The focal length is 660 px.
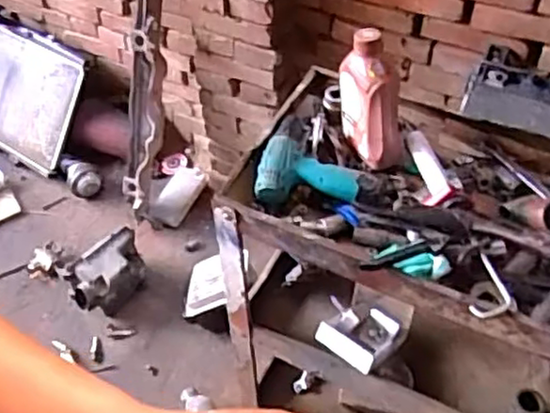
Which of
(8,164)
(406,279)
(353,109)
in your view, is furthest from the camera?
(8,164)

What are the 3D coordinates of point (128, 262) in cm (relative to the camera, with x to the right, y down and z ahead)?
(-38.3, 14.2, 171.7)

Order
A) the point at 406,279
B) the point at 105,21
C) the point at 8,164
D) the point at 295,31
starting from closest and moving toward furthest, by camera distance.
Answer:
1. the point at 406,279
2. the point at 295,31
3. the point at 105,21
4. the point at 8,164

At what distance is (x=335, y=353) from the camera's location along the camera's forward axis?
118.1 cm

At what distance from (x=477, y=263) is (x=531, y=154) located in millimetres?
254

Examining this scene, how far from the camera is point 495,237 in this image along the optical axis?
0.944m

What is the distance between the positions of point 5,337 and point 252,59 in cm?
128.0

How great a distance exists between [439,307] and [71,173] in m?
1.448

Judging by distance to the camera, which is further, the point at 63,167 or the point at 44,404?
the point at 63,167

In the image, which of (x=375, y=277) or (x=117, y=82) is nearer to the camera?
(x=375, y=277)

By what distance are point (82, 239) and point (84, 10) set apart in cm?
71.1

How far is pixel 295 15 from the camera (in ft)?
5.148

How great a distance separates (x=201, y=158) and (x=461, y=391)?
3.947ft

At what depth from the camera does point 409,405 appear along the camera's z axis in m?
1.135

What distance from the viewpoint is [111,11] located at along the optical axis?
6.333 feet

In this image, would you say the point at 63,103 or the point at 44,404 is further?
the point at 63,103

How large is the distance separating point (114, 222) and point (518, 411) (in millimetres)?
1282

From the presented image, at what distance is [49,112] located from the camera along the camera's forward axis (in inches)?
82.23

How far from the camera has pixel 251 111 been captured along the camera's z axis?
68.50 inches

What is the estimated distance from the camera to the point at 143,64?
1720 mm

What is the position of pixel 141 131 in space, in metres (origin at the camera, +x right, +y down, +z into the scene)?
(-0.361, -0.204, 1.749)

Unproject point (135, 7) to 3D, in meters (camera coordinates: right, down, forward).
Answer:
(-0.405, -0.576, 1.847)

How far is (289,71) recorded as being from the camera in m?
1.696
